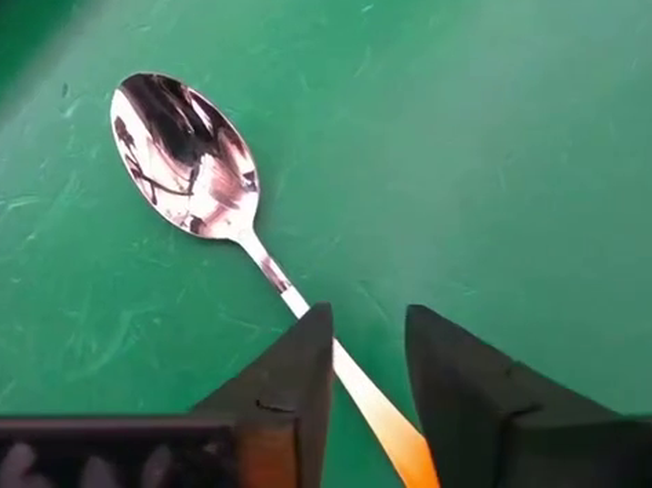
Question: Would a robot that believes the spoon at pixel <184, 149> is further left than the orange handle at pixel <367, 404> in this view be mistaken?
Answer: no

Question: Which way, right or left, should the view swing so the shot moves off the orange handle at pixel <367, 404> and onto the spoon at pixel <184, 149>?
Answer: left

